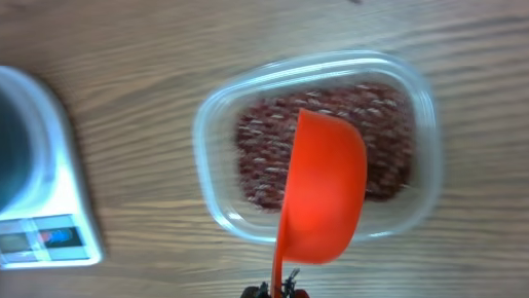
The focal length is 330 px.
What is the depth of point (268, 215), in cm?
26.8
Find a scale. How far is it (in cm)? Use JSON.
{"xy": [40, 234], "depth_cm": 36.9}
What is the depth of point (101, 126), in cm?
34.0
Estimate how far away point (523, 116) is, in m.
0.24
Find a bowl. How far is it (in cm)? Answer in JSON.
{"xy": [326, 70], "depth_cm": 20.3}
